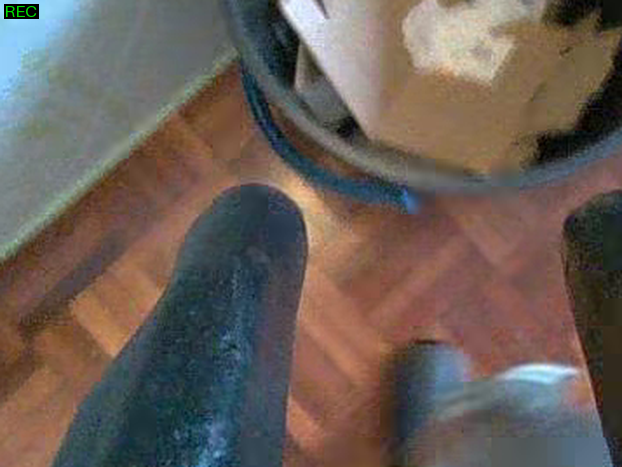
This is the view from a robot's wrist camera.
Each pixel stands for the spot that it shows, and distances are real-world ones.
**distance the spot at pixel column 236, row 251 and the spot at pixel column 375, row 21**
roughly 41.4 cm

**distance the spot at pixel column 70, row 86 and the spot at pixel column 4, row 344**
roughly 30.9 cm

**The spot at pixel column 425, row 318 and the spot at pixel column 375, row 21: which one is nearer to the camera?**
the spot at pixel column 375, row 21

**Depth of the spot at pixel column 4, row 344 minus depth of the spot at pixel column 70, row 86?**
roughly 20.2 cm

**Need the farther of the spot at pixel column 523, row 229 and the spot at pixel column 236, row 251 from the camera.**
the spot at pixel column 523, row 229

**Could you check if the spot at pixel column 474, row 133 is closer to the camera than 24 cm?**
no

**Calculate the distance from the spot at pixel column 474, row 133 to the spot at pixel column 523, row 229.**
roughly 18.8 cm

